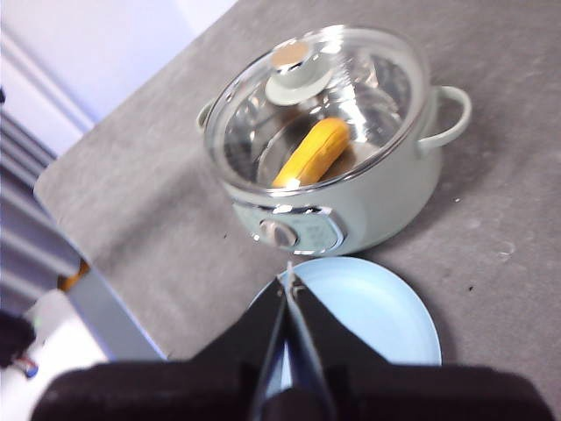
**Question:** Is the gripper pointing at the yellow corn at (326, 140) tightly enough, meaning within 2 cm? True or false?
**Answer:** False

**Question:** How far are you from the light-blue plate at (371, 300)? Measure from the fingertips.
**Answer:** Roughly 29.0 cm

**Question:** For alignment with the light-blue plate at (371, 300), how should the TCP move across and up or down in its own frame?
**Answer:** Right 8.6 cm, down 16.0 cm

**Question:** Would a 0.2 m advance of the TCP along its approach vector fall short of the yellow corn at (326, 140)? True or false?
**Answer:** True

